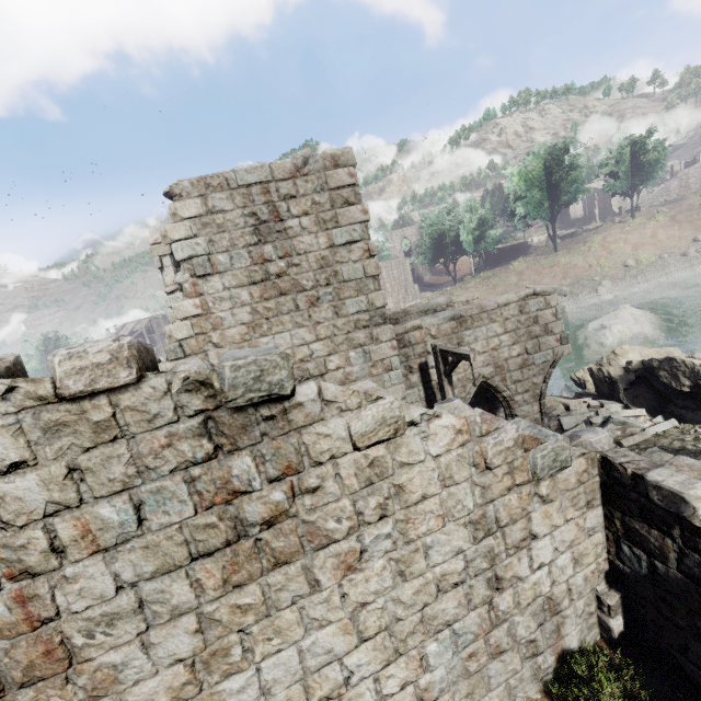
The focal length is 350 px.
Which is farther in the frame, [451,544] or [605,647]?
[605,647]

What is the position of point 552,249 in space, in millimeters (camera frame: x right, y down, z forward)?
(25459, -12764, 44156)

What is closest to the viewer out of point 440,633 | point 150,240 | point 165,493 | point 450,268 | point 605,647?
point 165,493

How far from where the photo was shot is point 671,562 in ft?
15.6

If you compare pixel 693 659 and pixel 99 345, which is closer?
pixel 99 345

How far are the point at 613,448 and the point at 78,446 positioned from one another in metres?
7.21

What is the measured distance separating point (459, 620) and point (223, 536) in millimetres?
3476

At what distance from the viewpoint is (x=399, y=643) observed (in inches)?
174

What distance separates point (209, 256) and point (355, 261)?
334cm

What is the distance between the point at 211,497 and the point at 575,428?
12187mm

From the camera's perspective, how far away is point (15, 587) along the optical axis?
120 inches

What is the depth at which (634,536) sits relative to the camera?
5.16 metres

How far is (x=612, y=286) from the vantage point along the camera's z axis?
34.9 metres

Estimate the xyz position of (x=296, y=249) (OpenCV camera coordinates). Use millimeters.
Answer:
(-1265, -2364, 8180)

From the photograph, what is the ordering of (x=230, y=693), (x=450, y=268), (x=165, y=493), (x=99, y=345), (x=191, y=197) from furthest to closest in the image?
(x=450, y=268) → (x=191, y=197) → (x=230, y=693) → (x=165, y=493) → (x=99, y=345)

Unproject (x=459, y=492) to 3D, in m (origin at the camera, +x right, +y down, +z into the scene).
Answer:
(1.41, 1.83, 4.53)

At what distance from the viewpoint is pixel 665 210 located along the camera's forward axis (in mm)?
41375

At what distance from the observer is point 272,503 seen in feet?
12.1

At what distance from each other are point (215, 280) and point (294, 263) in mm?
1830

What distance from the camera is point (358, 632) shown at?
4199 millimetres

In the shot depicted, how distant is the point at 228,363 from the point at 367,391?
176cm

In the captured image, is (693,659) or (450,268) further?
(450,268)

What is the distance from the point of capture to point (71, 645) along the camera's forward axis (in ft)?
10.6
